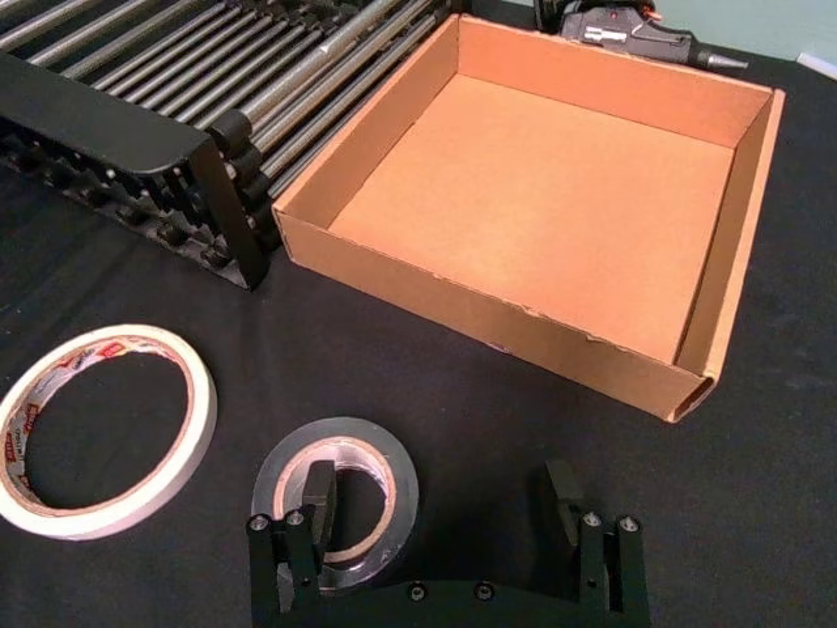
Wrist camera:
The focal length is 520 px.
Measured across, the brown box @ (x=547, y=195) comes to 8.0 inches.
